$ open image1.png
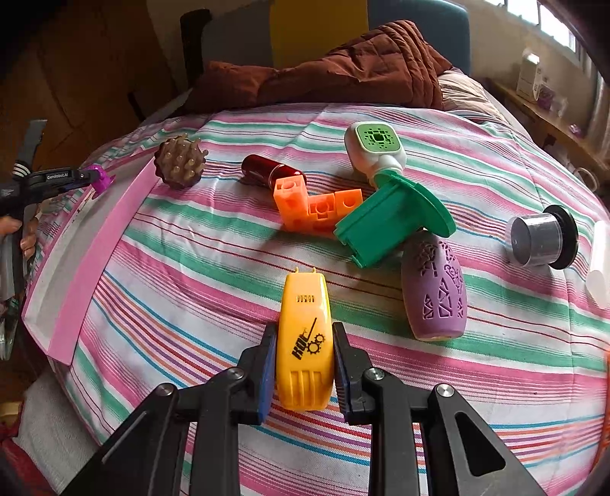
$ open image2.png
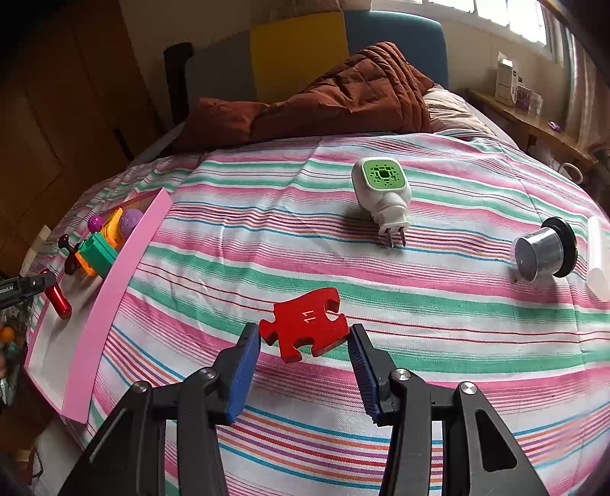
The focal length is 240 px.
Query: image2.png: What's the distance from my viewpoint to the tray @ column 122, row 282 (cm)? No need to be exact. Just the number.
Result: 19
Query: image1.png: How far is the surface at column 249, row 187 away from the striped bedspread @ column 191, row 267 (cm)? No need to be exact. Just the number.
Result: 10
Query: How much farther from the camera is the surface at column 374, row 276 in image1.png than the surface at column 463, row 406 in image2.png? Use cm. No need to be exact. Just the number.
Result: 10
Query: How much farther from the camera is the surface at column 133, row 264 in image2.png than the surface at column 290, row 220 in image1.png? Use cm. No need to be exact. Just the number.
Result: 4
